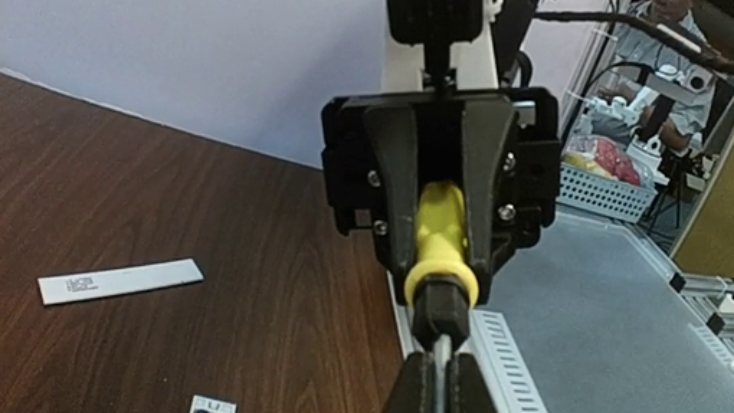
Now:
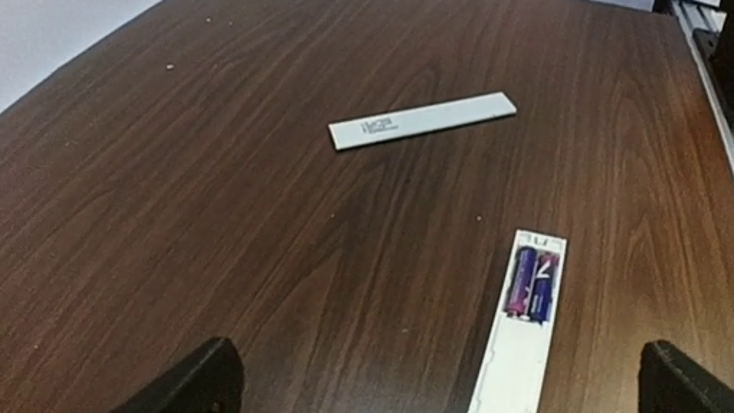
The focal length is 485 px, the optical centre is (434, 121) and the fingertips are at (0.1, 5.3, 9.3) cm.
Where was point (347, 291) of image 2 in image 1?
out of view
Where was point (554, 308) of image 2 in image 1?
out of view
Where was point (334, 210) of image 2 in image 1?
[42, 364]
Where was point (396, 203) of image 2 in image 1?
[95, 362]
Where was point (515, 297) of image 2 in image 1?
out of view
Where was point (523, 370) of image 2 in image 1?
out of view
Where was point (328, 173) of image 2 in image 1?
[37, 327]
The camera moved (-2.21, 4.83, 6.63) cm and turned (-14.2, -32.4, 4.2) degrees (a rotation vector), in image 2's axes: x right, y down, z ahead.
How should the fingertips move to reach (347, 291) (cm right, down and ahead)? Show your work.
Match in image 1: out of view, so can't triangulate
Depth by eye ≈ 25.7 cm
Right of the camera ≈ -4.8 cm
Down from the camera ≈ 9.5 cm
From the fingertips = (right, down, depth) - fingertips = (-4.8, 9.5, 25.7) - (0.1, 5.3, 9.3) = (-4.9, 4.2, 16.4) cm
Between the fingers? no
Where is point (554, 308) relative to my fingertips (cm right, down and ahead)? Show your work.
Match in image 1: out of view, so can't triangulate
Depth by eye ≈ 22.6 cm
Right of the camera ≈ 6.1 cm
Down from the camera ≈ 9.4 cm
From the fingertips = (right, down, depth) - fingertips = (6.1, 9.4, 22.6) - (0.1, 5.3, 9.3) = (6.0, 4.1, 13.3) cm
Between the fingers? no
